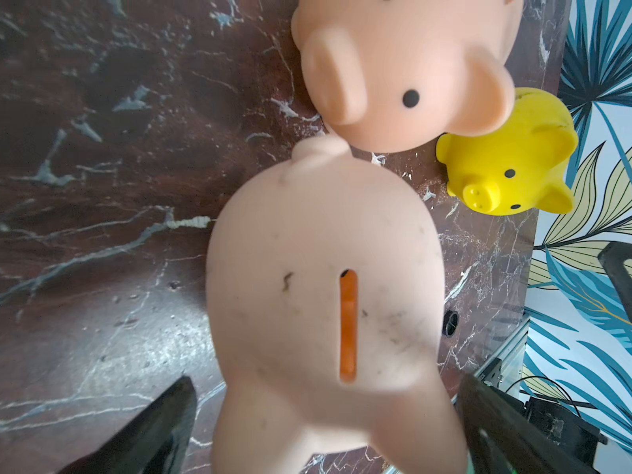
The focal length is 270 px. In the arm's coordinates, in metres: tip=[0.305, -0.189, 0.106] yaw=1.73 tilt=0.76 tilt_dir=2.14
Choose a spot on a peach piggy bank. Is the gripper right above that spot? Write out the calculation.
Peach piggy bank: at (406, 74)
Spot straight below the gripper: (325, 386)
Offset right in the image ≈ 0.047 m
Offset up in the image ≈ 0.108 m
Image right, in the arm's axes = (cos(yaw), sin(yaw)) = (cos(1.73), sin(1.73)) = (-0.159, 0.987)
Image up, in the arm's axes = (-sin(yaw), cos(yaw)) = (-0.987, -0.159)
Move = offset right × image right + offset up × image up = 0.047 × (-0.159, 0.987) + 0.108 × (-0.987, -0.159) = (-0.114, 0.029) m
New position = tip + move = (0.305, -0.189) + (-0.114, 0.029) = (0.191, -0.160) m
Distance to move = √((-0.114)² + 0.029²) = 0.118 m
Lined up (within 0.02 m)? 0.118 ≥ 0.02, so no
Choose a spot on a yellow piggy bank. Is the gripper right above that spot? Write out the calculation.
Yellow piggy bank: at (506, 168)
Spot straight below the gripper: (325, 386)
Offset right in the image ≈ 0.212 m
Offset up in the image ≈ 0.078 m
Image right, in the arm's axes = (cos(yaw), sin(yaw)) = (cos(1.73), sin(1.73)) = (-0.159, 0.987)
Image up, in the arm's axes = (-sin(yaw), cos(yaw)) = (-0.987, -0.159)
Move = offset right × image right + offset up × image up = 0.212 × (-0.159, 0.987) + 0.078 × (-0.987, -0.159) = (-0.111, 0.197) m
New position = tip + move = (0.305, -0.189) + (-0.111, 0.197) = (0.194, 0.008) m
Distance to move = √((-0.111)² + 0.197²) = 0.226 m
Lined up (within 0.02 m)? 0.226 ≥ 0.02, so no
